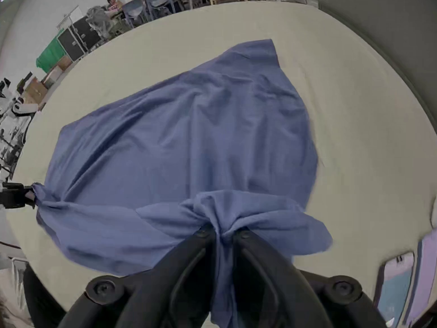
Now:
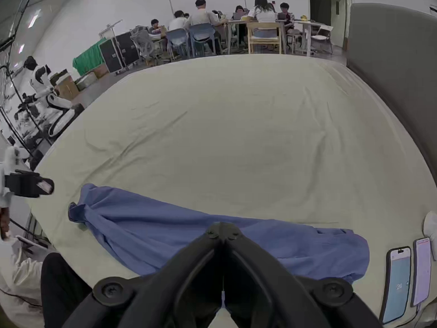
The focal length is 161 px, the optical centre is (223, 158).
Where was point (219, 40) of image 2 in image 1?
[180, 3]
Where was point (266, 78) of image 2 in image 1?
[212, 25]
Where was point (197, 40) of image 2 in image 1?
[155, 7]
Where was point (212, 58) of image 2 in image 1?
[160, 19]
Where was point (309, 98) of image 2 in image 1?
[263, 38]
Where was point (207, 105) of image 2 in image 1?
[134, 72]
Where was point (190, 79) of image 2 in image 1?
[129, 48]
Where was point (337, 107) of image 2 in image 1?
[304, 45]
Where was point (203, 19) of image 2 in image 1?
out of view
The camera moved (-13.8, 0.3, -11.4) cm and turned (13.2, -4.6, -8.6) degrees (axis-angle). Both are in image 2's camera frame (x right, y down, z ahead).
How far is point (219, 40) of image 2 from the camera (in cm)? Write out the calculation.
In image 1: (180, 3)
Lens distortion: too large to triangulate
Depth ≈ 275.2 cm
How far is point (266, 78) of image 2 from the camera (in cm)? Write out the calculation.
In image 1: (212, 25)
Lens distortion: too large to triangulate
Depth ≈ 68.7 cm
